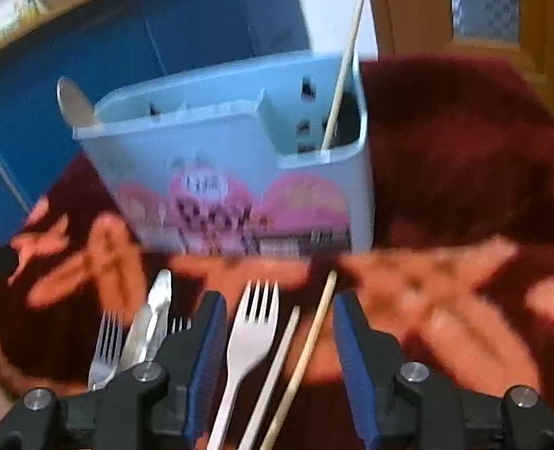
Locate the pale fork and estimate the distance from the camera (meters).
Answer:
[249,332], 0.211 meters

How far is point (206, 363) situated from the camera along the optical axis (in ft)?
0.29

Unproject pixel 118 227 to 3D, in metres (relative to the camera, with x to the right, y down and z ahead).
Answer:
(-0.155, 0.003, 0.348)

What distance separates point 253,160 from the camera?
0.20 meters

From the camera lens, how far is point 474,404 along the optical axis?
0.237 ft

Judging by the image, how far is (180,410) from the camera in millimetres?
72

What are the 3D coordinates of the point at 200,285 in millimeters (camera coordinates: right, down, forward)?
(-52, 41, 250)

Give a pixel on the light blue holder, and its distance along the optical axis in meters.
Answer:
(239, 173), 0.211 meters

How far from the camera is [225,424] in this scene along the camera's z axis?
0.557 ft

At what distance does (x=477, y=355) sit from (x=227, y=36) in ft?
3.63

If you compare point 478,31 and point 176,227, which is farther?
point 478,31

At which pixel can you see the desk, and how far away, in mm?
(490,161), 259 mm

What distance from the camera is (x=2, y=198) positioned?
596mm

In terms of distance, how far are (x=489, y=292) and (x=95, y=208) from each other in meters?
0.37

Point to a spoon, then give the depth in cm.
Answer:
(72, 99), 21.9 cm

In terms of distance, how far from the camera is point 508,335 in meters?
0.17

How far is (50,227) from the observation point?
37.2 centimetres

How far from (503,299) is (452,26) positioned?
51.00 inches

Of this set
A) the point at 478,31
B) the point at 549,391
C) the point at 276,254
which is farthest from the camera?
the point at 478,31

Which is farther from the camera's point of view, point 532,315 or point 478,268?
point 478,268

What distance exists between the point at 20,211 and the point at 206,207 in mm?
621
